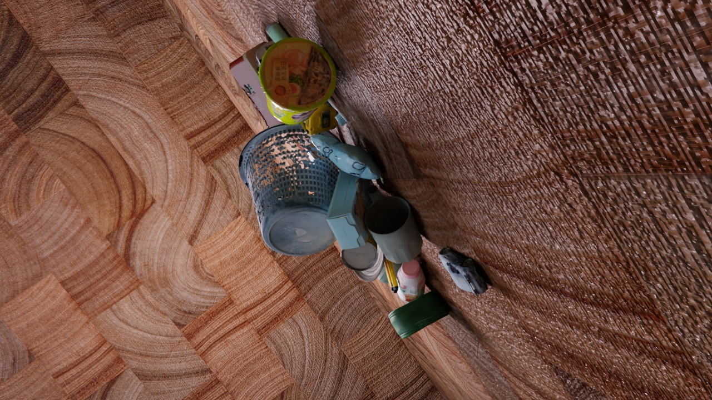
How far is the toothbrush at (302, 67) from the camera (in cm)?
86.3
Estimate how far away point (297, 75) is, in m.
0.733
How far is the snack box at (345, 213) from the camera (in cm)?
94.5
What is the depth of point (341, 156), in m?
0.888
